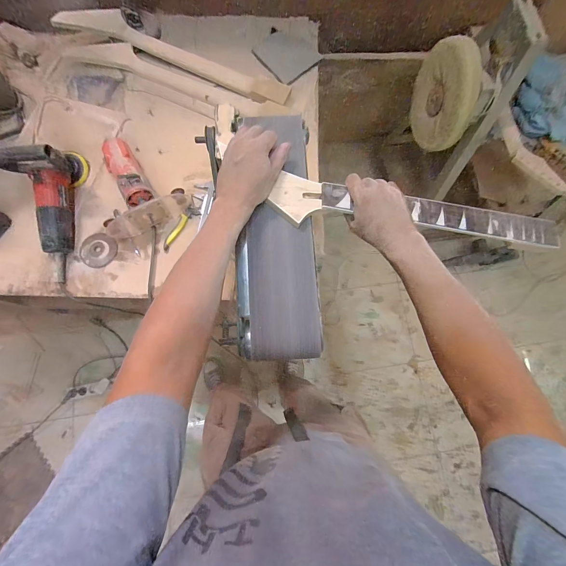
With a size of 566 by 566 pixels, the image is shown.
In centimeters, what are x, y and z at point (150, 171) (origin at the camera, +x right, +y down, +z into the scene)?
(-34.6, -29.2, 73.2)

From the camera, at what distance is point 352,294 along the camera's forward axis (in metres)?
1.374

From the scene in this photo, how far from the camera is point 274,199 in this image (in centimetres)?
42.6

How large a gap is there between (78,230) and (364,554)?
0.826 metres

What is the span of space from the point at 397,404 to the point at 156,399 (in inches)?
50.67

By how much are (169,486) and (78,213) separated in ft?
2.419

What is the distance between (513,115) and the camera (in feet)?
2.821

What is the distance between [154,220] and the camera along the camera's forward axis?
26.94 inches

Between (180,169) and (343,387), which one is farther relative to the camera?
(343,387)

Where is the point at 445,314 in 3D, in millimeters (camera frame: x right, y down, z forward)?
(204, 40, 352)

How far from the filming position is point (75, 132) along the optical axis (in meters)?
0.762

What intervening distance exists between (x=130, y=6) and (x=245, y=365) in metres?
1.282

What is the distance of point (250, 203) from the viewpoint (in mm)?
397

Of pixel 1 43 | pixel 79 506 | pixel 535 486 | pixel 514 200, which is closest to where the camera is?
pixel 79 506

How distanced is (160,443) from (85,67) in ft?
3.421

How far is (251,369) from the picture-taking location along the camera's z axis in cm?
127.7

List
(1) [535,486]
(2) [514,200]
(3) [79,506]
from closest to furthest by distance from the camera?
(3) [79,506]
(1) [535,486]
(2) [514,200]

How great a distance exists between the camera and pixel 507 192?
42.82 inches

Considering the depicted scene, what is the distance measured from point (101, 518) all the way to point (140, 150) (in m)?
0.806

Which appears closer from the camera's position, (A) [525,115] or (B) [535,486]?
(B) [535,486]

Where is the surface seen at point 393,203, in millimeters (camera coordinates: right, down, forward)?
(164, -118, 415)

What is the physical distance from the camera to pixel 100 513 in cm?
17.8

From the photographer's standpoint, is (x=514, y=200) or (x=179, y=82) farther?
(x=514, y=200)
